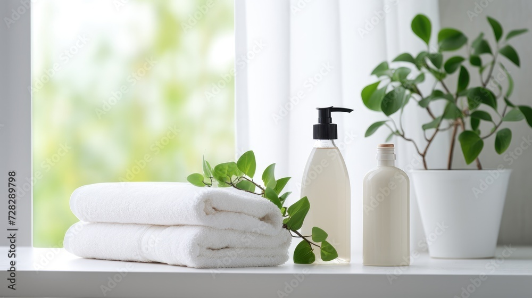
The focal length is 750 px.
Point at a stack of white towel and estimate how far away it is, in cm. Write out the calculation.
Position in the image: (176, 225)
Edges: (74, 214), (289, 234)
Size in pixels = √((289 − 74)² + (234 − 214)²) = 216 px
Real size ≈ 26.7 cm
Distance from the camera = focal length × real size ÷ size in pixels = 750 × 26.7 ÷ 216 = 92.7 cm
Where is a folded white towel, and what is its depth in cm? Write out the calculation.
Position in the image: (177, 245)
Edges: (64, 240), (286, 251)
Size in pixels = √((286 − 64)² + (251 − 240)²) = 222 px
Real size ≈ 27.3 cm
Distance from the camera = focal length × real size ÷ size in pixels = 750 × 27.3 ÷ 222 = 92.2 cm
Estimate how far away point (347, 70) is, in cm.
116.6
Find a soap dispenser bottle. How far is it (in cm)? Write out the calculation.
Position in the image: (327, 188)
Edges: (322, 107), (333, 263)
Size in pixels = √((333 − 322)² + (263 − 107)²) = 156 px
Real size ≈ 20.1 cm
Distance from the camera = focal length × real size ÷ size in pixels = 750 × 20.1 ÷ 156 = 96.6 cm
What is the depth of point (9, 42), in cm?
128.3
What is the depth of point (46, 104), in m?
1.381
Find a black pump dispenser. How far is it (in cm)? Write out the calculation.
Position in the image: (326, 123)
Edges: (318, 139), (335, 107)
Size in pixels = √((335 − 318)² + (139 − 107)²) = 36 px
Real size ≈ 4.7 cm
Distance from the camera = focal length × real size ÷ size in pixels = 750 × 4.7 ÷ 36 = 97.9 cm
